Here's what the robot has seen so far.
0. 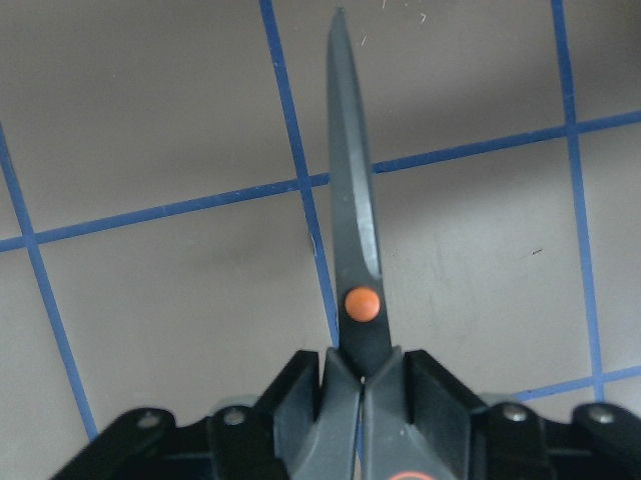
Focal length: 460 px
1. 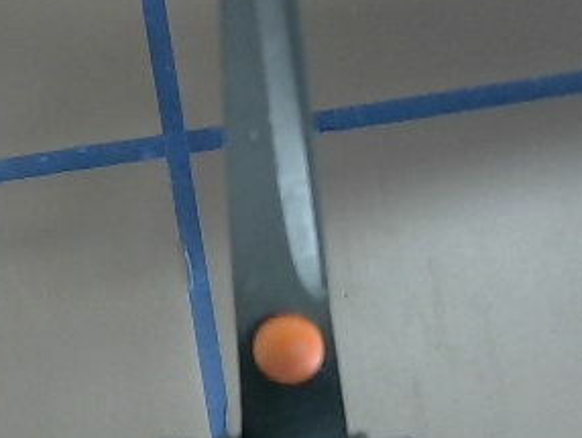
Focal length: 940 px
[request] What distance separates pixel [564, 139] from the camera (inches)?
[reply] 17.1 inches.
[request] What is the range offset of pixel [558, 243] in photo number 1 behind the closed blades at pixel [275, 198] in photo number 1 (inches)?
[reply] 12.0 inches.
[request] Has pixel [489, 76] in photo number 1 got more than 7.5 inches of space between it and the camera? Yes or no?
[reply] Yes.
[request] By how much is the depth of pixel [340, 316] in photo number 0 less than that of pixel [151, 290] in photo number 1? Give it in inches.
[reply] 11.1 inches.
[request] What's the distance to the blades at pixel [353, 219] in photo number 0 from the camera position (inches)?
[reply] 5.3 inches.
